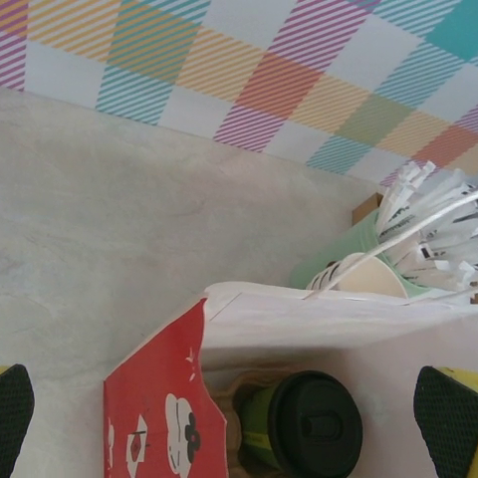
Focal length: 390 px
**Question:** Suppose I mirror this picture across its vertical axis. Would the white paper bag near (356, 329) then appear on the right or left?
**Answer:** left

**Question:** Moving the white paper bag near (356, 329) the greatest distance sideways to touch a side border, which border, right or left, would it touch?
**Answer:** left

